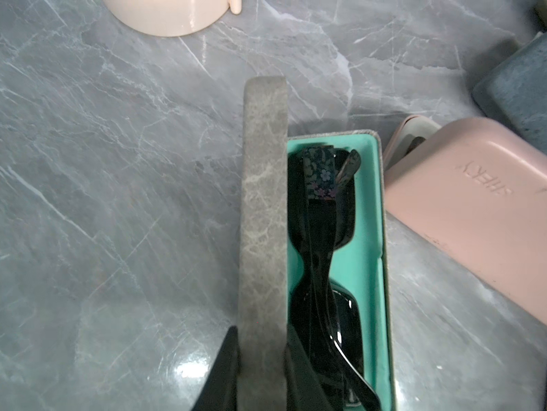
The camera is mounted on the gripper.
Query: How much distance separates the camera from the surface at (x=511, y=167)?
Result: Approx. 4.4 in
Query: Point to the upright lid, then give the depth in inches.
Result: (x=263, y=213), 3.3 in
Query: Any idea how far the surface at (x=148, y=197) is from the surface at (x=6, y=351)?
Result: Approx. 5.2 in
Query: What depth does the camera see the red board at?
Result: Red board not found
